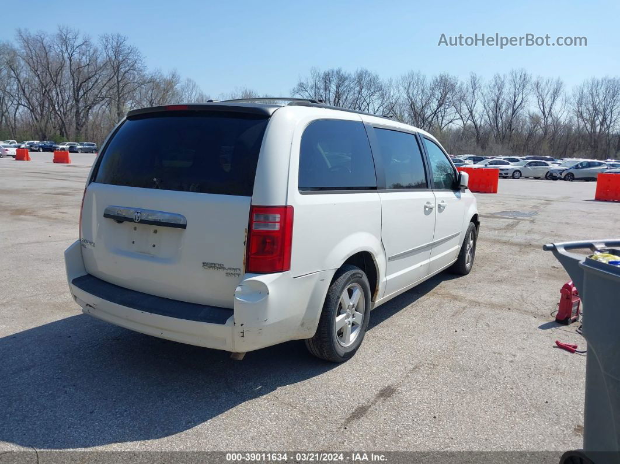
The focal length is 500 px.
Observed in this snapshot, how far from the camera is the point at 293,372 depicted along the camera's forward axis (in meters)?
3.75

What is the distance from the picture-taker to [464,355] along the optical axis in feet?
13.6

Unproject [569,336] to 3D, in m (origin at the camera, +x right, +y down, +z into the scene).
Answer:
(2.41, 0.97, 4.62)

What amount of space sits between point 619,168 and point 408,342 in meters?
40.0

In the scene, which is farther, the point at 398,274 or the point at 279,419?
the point at 398,274

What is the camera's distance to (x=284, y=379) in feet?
12.0

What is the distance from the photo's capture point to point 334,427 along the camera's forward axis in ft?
9.96

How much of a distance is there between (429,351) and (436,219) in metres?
1.63

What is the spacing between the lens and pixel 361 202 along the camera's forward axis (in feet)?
12.9

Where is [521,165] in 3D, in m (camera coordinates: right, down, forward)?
(17.14, -5.41, 40.44)

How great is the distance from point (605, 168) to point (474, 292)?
3799 cm

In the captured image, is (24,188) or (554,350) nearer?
(554,350)

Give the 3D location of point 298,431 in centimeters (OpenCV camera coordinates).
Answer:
(-7, 120, 298)

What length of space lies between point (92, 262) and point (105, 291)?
353mm

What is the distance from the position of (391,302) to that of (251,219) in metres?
2.86

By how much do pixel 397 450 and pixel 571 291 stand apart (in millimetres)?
2971

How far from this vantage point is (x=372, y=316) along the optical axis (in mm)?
5086

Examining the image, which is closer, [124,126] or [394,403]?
[394,403]

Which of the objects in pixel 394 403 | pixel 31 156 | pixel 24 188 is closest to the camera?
pixel 394 403

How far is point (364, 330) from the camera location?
4148 mm

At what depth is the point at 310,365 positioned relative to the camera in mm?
3885

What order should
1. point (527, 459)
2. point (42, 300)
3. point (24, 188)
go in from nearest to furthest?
point (527, 459) → point (42, 300) → point (24, 188)

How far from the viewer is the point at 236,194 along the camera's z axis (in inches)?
126
